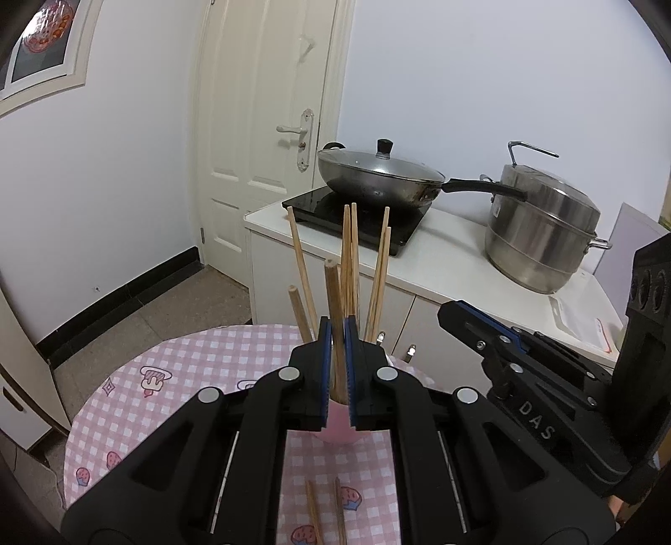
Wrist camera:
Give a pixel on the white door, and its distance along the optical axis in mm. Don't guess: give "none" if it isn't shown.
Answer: (269, 138), 1002 mm
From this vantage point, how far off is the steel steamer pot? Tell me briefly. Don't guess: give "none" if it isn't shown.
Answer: The steel steamer pot has a depth from the camera of 393 mm.
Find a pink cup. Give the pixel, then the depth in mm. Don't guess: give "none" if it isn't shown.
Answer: (338, 432), 219 mm
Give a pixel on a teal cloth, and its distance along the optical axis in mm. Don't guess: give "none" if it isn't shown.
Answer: none
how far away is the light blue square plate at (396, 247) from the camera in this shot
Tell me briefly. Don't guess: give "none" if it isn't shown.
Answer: none
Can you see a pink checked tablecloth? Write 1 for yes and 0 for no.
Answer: 1
